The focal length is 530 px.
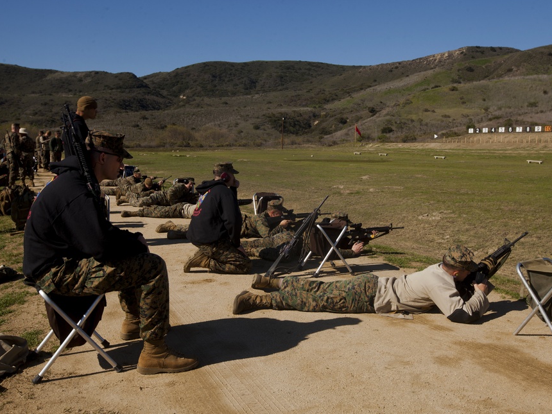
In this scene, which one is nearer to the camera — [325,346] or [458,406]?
[458,406]

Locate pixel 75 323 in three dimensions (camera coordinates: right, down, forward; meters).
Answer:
(-1.60, 0.93, 4.24)

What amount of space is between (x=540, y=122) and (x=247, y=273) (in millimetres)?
72639

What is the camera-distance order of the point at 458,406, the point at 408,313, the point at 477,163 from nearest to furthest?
1. the point at 458,406
2. the point at 408,313
3. the point at 477,163

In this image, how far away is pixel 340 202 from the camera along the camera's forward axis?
1551 centimetres

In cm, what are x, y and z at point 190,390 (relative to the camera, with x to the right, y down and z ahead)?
(-66, 143, 412)

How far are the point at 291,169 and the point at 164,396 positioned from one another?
81.2 feet

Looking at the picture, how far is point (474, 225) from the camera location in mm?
11158

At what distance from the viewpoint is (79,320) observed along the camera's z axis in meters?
4.32

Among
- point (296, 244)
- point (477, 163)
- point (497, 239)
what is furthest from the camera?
point (477, 163)

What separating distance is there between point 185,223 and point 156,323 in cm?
758

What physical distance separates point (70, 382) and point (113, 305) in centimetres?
189

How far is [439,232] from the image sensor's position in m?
10.8

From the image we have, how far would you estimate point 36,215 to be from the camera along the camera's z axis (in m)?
4.01

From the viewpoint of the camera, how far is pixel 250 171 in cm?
2776

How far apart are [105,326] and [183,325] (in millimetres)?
787

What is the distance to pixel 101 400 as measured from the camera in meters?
3.97

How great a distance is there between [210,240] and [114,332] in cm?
203

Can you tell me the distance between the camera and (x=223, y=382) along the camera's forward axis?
4255 mm

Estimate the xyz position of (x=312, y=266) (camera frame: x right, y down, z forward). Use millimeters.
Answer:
(542, 866, 7757)

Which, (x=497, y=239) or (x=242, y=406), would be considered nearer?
(x=242, y=406)

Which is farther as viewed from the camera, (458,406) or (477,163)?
(477,163)

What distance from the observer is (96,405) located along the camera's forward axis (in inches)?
154
